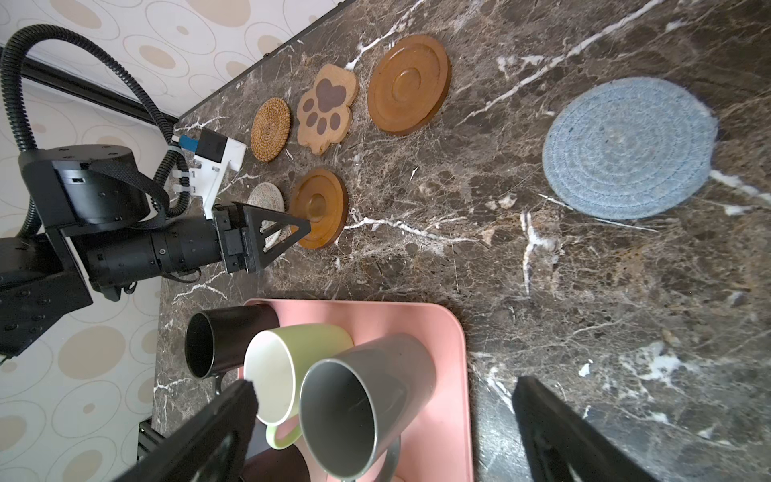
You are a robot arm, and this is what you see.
| jaws-to-grey-blue coaster at pixel <630, 139> translation | 19.7 centimetres right, 5.8 centimetres up and 16.1 centimetres forward |
| fingertips to the pink tray at pixel <435, 457> along approach axis | 9.0 centimetres |
| fingertip approach offset of the light green cup at pixel <277, 355> | 15.6 centimetres |
| the light green cup at pixel <277, 355> lateral displacement from the fingertips | 11.8 centimetres left |
